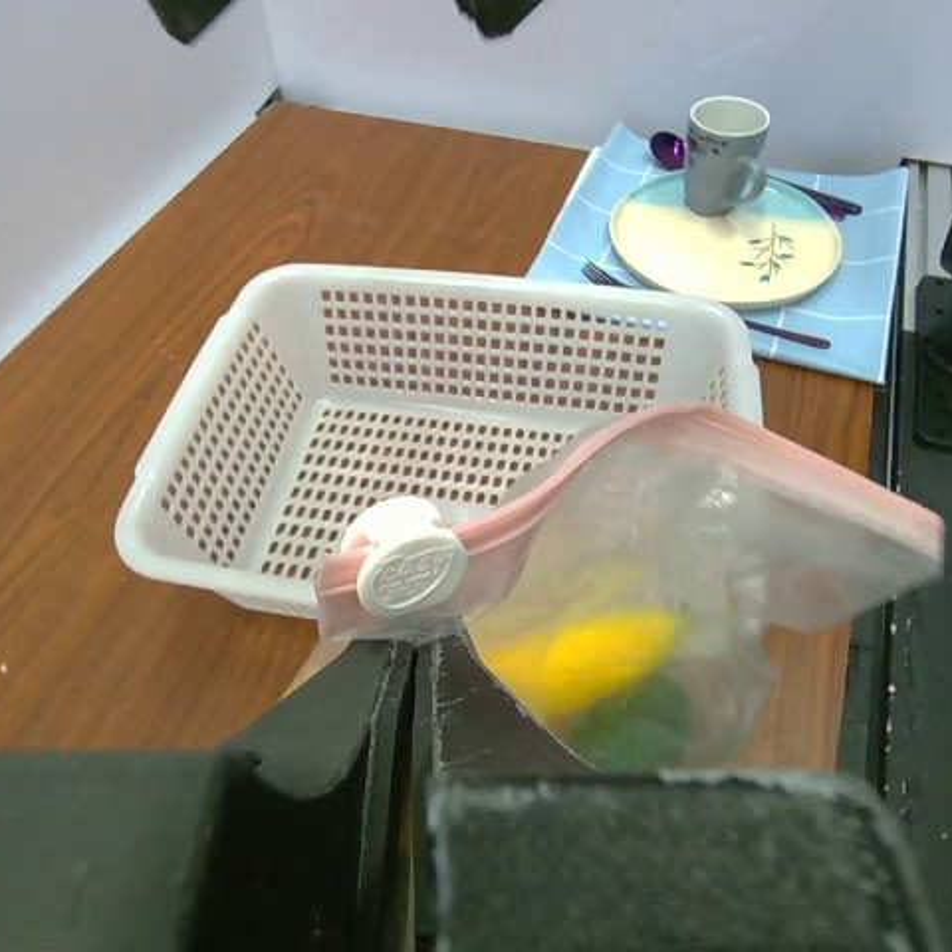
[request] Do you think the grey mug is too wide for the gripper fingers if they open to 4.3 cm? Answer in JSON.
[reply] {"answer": true}
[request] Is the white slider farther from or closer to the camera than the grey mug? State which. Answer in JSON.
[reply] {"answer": "closer"}
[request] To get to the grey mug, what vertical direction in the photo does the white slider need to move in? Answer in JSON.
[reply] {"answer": "up"}
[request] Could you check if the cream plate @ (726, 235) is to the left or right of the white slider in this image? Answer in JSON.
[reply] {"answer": "right"}
